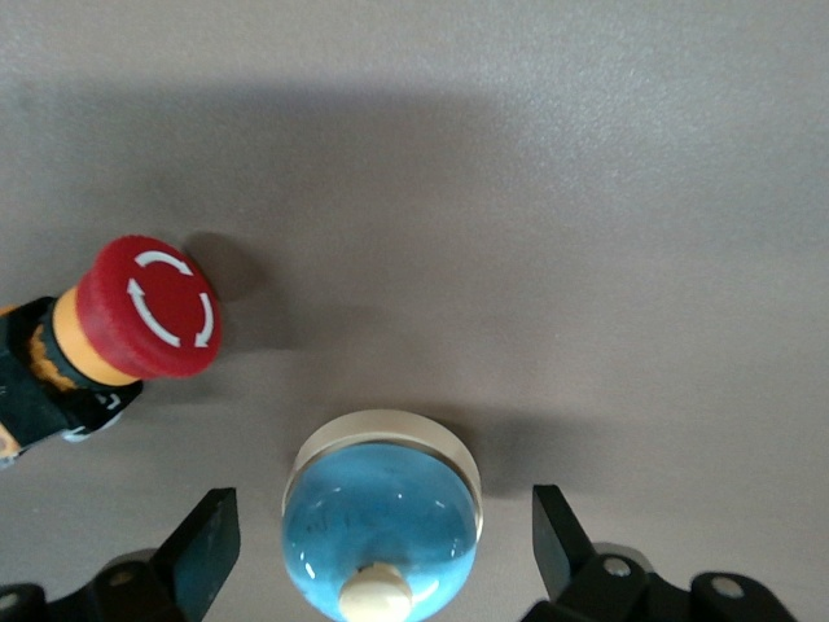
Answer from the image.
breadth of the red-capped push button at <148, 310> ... 3.6 cm
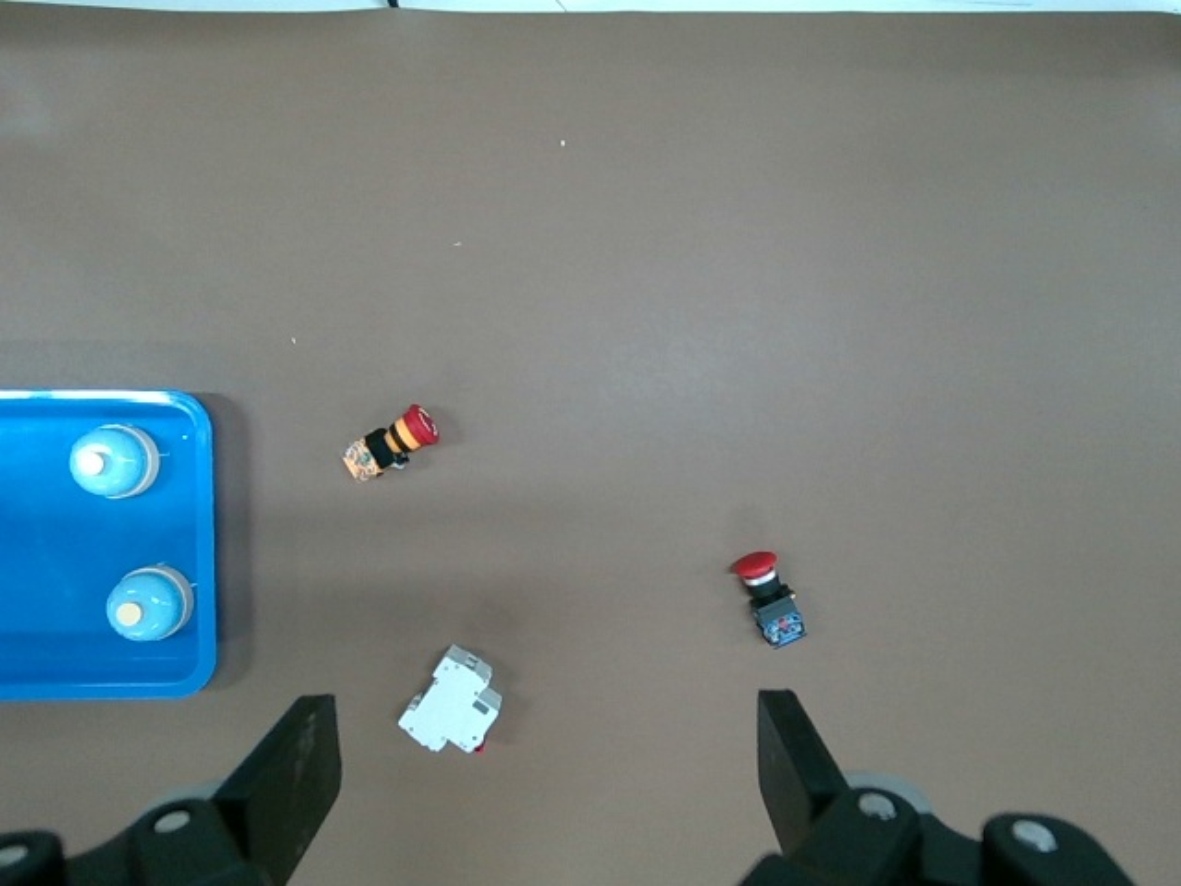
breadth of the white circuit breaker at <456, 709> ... 6.0 cm
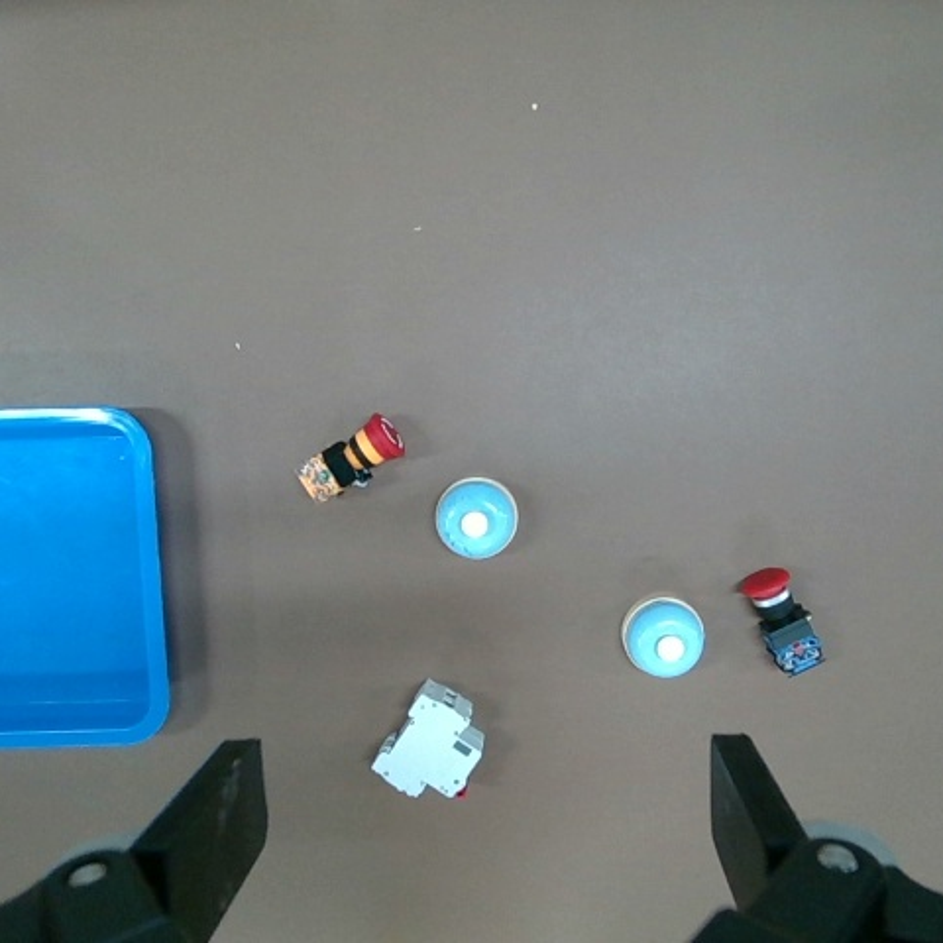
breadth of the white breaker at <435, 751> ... 6.1 cm
